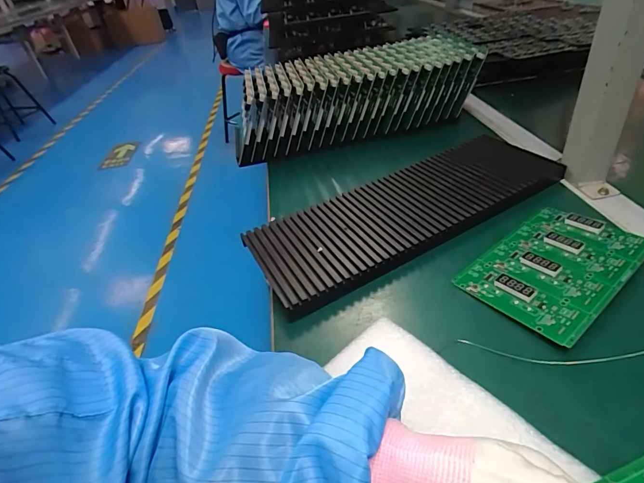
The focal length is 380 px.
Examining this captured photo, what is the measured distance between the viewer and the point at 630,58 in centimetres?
37.5

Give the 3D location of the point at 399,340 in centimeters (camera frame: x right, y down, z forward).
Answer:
(6.7, 8.3, 32.9)

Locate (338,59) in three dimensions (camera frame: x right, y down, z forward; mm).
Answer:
(31, -336, 678)

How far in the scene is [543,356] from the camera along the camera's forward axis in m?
0.308

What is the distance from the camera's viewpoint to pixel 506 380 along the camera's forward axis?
302 millimetres

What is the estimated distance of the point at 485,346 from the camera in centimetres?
32.9

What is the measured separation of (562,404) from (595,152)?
33.0cm

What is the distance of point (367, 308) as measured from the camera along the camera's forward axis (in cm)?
38.7

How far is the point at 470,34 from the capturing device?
96.7 centimetres

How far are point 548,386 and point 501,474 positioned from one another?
14.2cm

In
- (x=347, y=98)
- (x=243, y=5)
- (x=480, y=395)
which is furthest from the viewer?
(x=243, y=5)

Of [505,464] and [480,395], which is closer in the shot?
[505,464]

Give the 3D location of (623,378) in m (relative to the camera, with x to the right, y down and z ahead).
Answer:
(0.228, 0.103, 0.283)

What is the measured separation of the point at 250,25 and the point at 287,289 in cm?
192.9

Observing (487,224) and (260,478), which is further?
(487,224)

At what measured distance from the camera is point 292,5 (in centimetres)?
112.0

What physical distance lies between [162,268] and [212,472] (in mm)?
1526

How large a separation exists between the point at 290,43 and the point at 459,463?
51.80 inches

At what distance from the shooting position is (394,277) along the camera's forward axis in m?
0.411

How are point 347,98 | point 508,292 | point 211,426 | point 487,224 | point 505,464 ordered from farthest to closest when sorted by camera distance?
point 347,98 > point 487,224 > point 508,292 > point 211,426 > point 505,464

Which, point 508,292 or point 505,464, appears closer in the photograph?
point 505,464

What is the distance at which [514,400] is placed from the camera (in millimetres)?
290

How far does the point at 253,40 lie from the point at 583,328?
6.548ft
